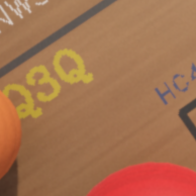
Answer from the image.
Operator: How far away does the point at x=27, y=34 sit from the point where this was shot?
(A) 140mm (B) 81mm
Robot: A
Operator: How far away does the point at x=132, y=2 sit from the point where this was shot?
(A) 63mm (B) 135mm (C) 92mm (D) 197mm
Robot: B
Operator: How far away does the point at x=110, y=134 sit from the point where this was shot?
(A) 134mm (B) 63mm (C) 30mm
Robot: A
